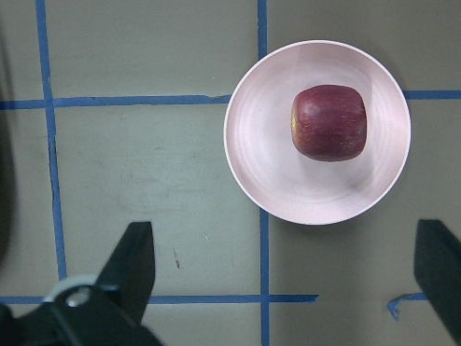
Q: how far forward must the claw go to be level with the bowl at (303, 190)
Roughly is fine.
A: ~320 mm.
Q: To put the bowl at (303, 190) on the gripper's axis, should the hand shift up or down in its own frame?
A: Down.
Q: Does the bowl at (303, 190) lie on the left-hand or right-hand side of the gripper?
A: Right.
